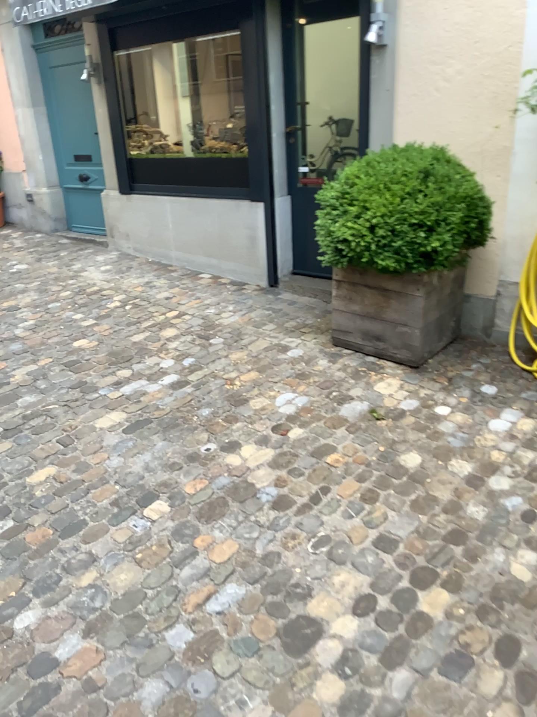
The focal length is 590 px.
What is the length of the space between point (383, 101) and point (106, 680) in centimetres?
336

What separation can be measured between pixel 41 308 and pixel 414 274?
2703 millimetres

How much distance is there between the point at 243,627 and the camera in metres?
1.77

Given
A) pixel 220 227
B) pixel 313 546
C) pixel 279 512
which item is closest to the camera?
pixel 313 546

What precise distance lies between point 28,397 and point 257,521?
5.12 feet

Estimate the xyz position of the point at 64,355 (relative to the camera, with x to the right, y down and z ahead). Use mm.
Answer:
(-1222, 31, 3561)

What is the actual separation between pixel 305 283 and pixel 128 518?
2.84 meters

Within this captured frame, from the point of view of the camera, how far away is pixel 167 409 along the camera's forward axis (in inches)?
117

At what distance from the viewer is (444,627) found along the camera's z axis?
1.76 metres

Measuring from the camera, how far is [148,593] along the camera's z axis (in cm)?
189

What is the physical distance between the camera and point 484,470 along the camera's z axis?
2449 mm

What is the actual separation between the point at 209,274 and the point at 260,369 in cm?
184

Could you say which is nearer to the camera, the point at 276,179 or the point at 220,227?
the point at 276,179

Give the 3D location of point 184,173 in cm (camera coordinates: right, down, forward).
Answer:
(-69, -148, 497)

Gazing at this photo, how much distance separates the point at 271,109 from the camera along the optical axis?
14.1 feet

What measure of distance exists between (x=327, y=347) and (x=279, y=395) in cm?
64

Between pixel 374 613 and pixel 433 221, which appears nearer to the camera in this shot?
pixel 374 613

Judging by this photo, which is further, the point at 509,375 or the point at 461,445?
the point at 509,375

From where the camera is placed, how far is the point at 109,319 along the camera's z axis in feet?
13.4

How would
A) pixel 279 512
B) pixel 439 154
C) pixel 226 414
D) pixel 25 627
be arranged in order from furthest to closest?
pixel 439 154 → pixel 226 414 → pixel 279 512 → pixel 25 627

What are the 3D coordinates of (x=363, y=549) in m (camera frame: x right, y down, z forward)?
(0.33, 0.69, 2.05)

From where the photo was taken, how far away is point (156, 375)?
3.30 metres

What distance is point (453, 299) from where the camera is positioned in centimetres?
351
